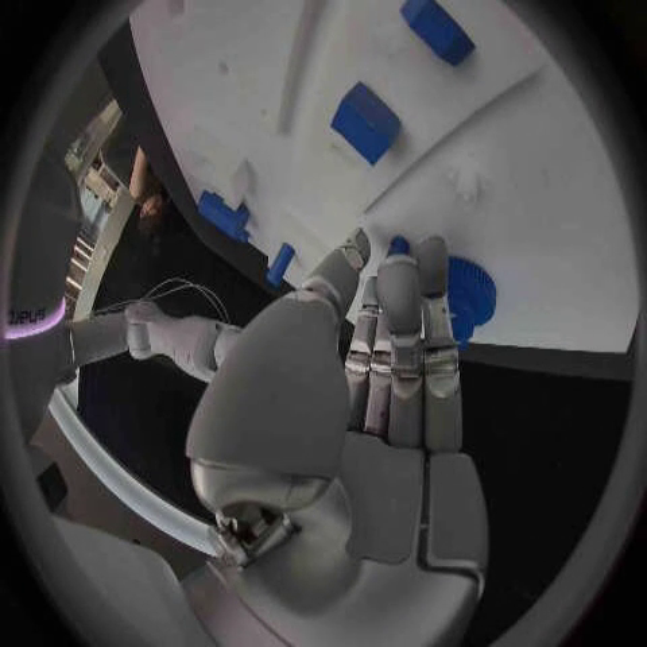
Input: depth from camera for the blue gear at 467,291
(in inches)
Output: Maybe 3.6 in.
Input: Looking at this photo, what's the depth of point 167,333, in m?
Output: It's about 0.324 m away.
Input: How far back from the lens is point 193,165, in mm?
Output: Point 193,165 sits about 126 mm away.
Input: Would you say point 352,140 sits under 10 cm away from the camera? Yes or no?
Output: yes
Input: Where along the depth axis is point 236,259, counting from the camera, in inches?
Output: Roughly 18.1 in.
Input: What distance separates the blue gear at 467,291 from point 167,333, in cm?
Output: It comes to 50.7 cm.
